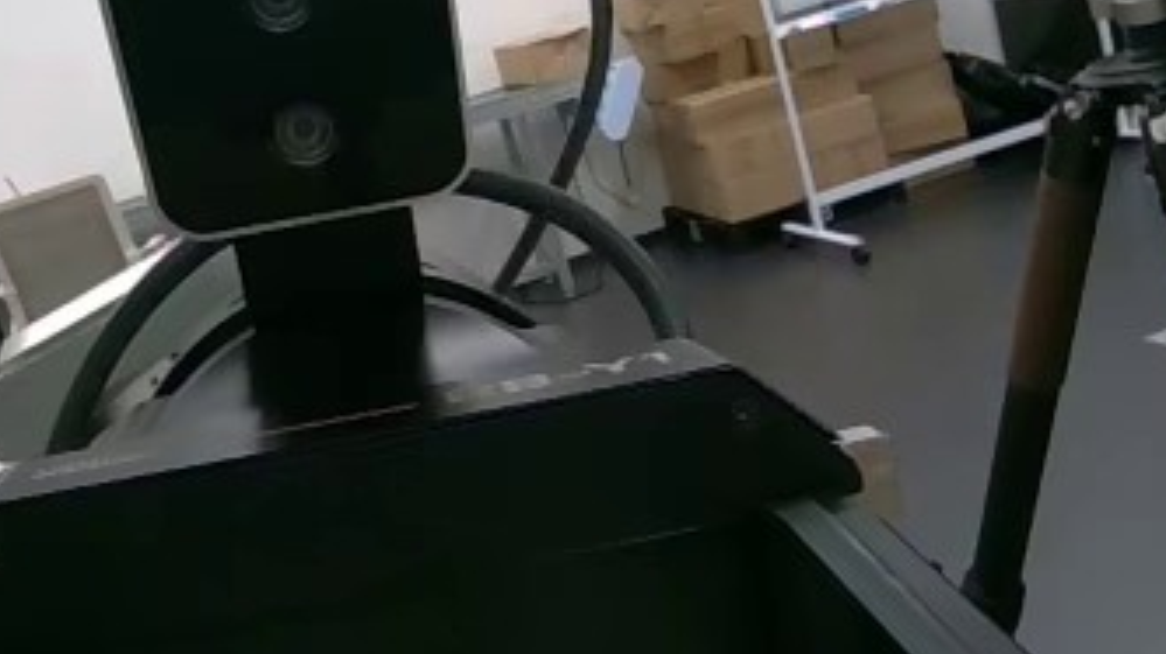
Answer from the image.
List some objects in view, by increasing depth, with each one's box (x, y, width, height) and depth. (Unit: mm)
1. brown cardboard box: [784, 24, 56, 49], 4841 mm
2. brown cardboard box: [802, 94, 80, 63], 4841 mm
3. brown cardboard box: [812, 136, 77, 56], 4856 mm
4. brown cardboard box: [497, 28, 95, 59], 4864 mm
5. brown cardboard box: [662, 126, 143, 98], 4885 mm
6. brown cardboard box: [868, 59, 98, 98], 4945 mm
7. brown cardboard box: [644, 38, 105, 67], 5111 mm

